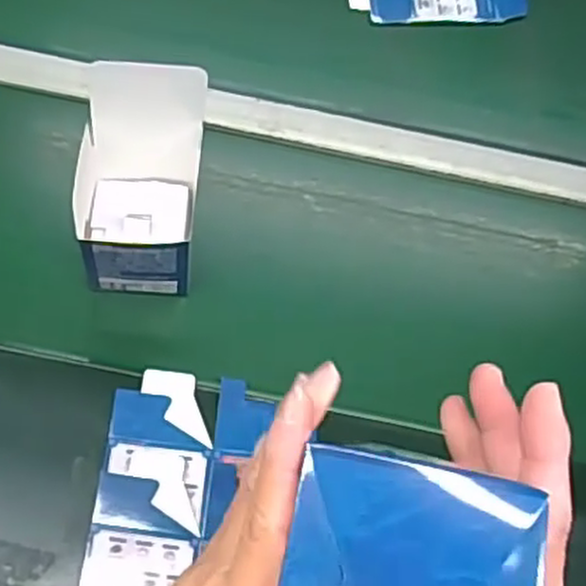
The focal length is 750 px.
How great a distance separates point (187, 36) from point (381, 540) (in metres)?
0.60

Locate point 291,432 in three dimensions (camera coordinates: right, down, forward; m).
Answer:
(-0.001, 0.046, 0.246)

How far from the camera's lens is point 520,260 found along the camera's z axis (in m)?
0.70

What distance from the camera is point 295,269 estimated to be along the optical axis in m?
0.67

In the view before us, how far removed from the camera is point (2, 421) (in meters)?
0.56

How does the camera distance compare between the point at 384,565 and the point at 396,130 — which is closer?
the point at 384,565

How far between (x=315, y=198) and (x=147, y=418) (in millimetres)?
249

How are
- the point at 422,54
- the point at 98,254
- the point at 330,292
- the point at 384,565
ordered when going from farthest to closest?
the point at 422,54
the point at 330,292
the point at 98,254
the point at 384,565

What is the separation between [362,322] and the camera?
672 mm

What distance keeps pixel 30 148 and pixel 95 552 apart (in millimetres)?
369

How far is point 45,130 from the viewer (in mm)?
684

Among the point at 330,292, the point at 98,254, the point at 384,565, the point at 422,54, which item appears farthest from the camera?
the point at 422,54

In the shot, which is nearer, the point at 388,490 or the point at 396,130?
the point at 388,490

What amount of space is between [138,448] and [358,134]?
13.95 inches

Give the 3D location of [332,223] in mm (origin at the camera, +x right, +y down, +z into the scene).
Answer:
(34, -61, 676)

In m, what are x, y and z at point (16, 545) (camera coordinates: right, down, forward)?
(-0.199, 0.182, 0.525)

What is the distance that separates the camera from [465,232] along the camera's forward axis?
0.69 metres

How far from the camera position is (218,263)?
659 mm

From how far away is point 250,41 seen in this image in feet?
2.40

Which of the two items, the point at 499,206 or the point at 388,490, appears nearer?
the point at 388,490

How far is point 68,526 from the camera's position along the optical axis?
1.752ft

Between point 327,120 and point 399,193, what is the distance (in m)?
0.10

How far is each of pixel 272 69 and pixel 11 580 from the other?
49.8 centimetres
